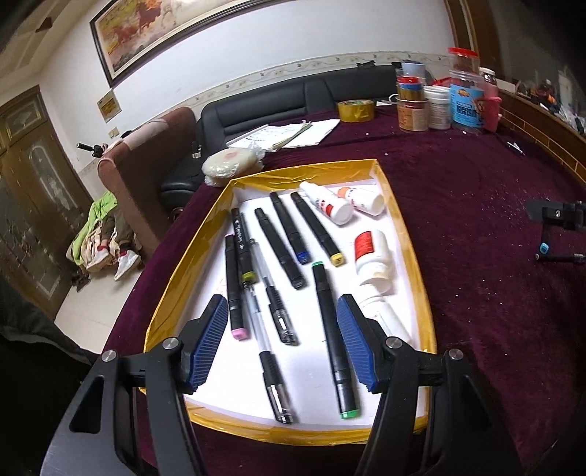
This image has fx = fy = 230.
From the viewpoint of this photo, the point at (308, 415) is 5.0 inches away.
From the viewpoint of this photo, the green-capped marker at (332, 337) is 6.3 inches away.
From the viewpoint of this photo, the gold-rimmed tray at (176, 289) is 8.4 inches away.
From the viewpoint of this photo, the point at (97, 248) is 52.1 inches away.
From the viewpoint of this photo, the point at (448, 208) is 9.2 inches away.
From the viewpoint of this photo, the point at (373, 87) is 45.9 inches away.
